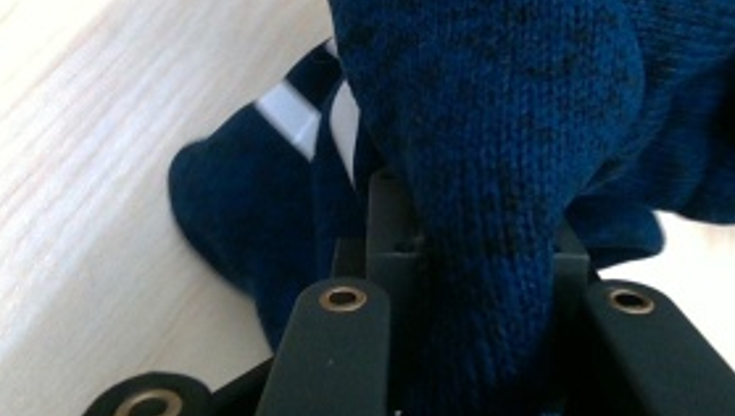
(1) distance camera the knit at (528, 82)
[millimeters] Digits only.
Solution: 77
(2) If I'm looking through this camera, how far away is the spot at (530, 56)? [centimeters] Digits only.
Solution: 7.8
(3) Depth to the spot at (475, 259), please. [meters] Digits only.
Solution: 0.075
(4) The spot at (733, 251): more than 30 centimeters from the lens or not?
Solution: no
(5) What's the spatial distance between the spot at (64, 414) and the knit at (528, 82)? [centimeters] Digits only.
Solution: 14.6
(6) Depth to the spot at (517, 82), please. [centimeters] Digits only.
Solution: 7.7
